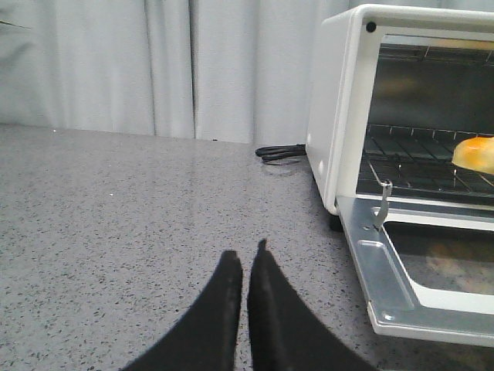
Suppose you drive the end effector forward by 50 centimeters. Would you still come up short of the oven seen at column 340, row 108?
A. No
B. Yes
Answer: A.
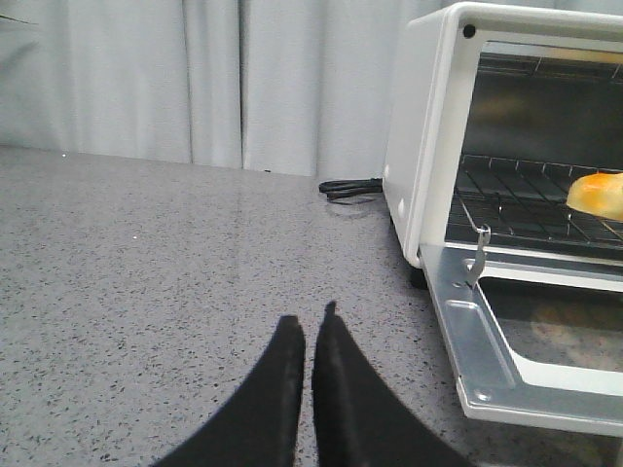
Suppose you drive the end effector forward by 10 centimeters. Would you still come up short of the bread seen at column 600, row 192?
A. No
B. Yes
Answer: B.
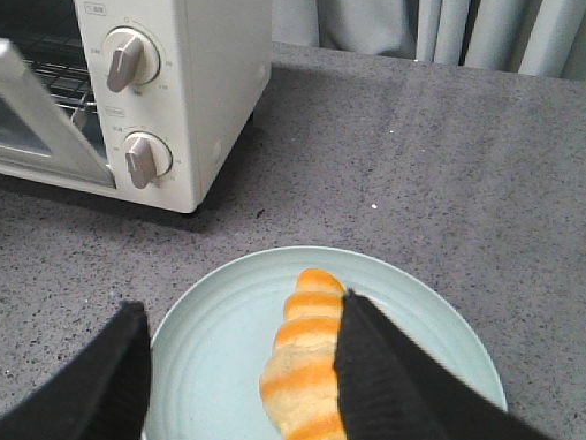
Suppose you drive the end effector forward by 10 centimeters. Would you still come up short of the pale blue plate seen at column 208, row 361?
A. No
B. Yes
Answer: B.
